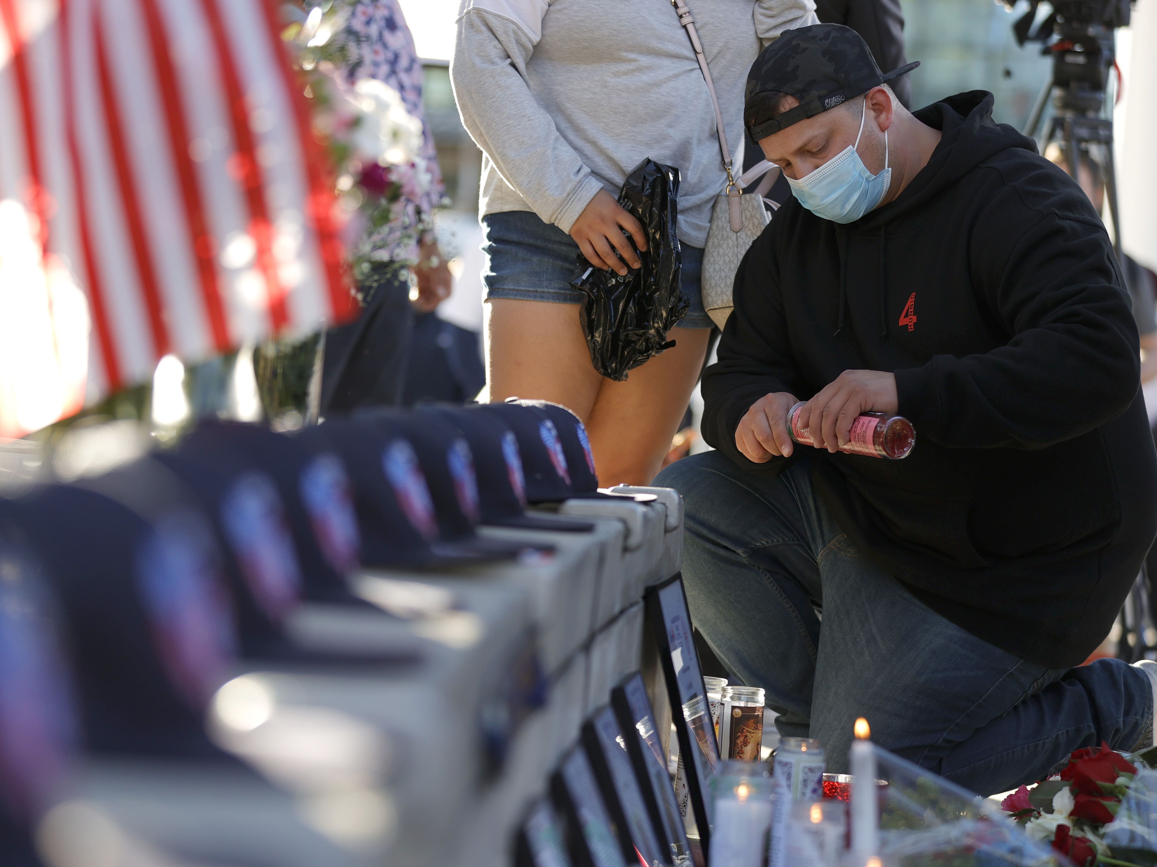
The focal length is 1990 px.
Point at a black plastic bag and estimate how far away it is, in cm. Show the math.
Pixel: (643, 289)
Edge pixels: (613, 378), (665, 168)
Size in the image = √((665 - 613)² + (378 - 168)²) = 216 px
True size ≈ 28.1 cm
Distance = focal length × true size / size in the image = 1990 × 28.1 / 216 = 258.9 cm
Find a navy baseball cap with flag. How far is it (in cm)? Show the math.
Pixel: (133, 608)
Edge pixels: (81, 483), (194, 757)
Size in the image = √((194 - 81)² + (757 - 483)²) = 296 px
True size ≈ 20.3 cm
Distance = focal length × true size / size in the image = 1990 × 20.3 / 296 = 136.5 cm
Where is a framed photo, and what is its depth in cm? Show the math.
Pixel: (685, 693)
Edge pixels: (665, 583), (707, 849)
Size in the image = √((707 - 665)² + (849 - 583)²) = 269 px
True size ≈ 26.5 cm
Distance = focal length × true size / size in the image = 1990 × 26.5 / 269 = 196.0 cm
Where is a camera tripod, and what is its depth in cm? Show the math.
Pixel: (1078, 139)
Edge pixels: (1050, 78), (1121, 259)
Size in the image = √((1121 - 1050)² + (259 - 78)²) = 194 px
True size ≈ 33.6 cm
Distance = focal length × true size / size in the image = 1990 × 33.6 / 194 = 344.7 cm
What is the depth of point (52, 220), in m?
1.717
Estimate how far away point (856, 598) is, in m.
2.496
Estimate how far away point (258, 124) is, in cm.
170.6
